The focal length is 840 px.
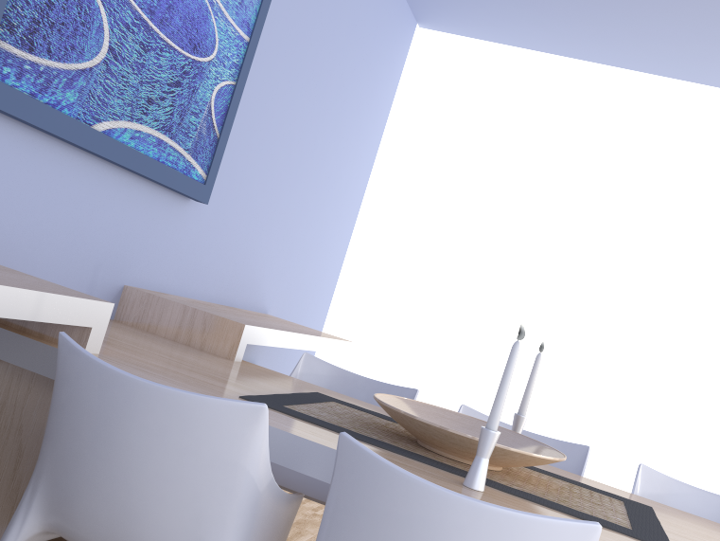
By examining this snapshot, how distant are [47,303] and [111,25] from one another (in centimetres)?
92

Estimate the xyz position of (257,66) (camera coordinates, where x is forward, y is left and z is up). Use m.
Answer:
(3.27, 0.40, 0.79)

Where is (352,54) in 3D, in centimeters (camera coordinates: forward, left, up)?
(415, 4, 106)

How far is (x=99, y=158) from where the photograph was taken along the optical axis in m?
2.50

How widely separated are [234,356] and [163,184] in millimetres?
605

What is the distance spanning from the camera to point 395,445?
1917 millimetres

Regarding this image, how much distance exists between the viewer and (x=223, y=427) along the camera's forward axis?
143 centimetres

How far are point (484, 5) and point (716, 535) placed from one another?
3105 millimetres

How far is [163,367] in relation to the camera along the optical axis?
205 centimetres

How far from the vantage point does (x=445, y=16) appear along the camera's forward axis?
15.5 feet

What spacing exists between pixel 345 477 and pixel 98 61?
1442 mm

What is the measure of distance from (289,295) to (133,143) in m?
1.83

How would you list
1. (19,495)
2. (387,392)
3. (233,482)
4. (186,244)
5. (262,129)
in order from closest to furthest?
1. (233,482)
2. (19,495)
3. (387,392)
4. (186,244)
5. (262,129)

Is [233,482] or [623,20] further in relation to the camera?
[623,20]

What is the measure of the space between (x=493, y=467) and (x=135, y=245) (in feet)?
4.77

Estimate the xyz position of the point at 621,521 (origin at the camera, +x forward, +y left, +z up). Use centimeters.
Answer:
(183, -57, -55)

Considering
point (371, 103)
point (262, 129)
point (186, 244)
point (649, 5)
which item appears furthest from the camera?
point (371, 103)

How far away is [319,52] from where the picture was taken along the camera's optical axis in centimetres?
378

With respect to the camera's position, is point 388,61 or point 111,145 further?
point 388,61

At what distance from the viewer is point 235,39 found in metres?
2.92

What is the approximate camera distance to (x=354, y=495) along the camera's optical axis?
1360 mm

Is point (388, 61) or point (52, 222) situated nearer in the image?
point (52, 222)

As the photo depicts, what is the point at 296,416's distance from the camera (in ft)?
6.19
